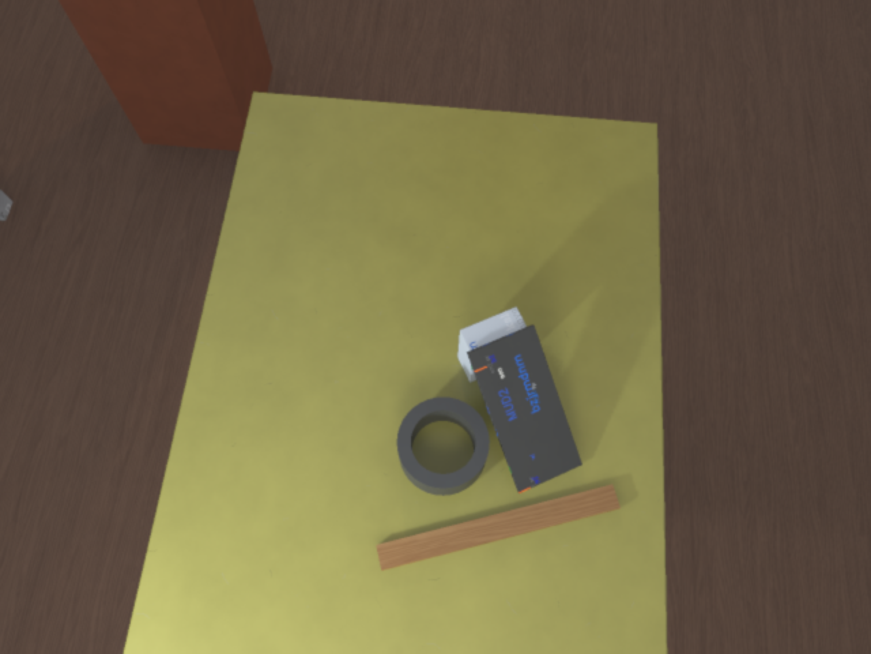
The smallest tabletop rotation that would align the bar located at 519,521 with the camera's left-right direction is 14°.
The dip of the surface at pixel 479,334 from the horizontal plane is 0°.
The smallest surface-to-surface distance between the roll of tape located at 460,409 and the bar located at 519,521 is 0.036 m.
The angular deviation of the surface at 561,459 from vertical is 58°.
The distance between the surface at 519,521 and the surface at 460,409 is 0.147 m.
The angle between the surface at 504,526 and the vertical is 90°.
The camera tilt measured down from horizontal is 68°.
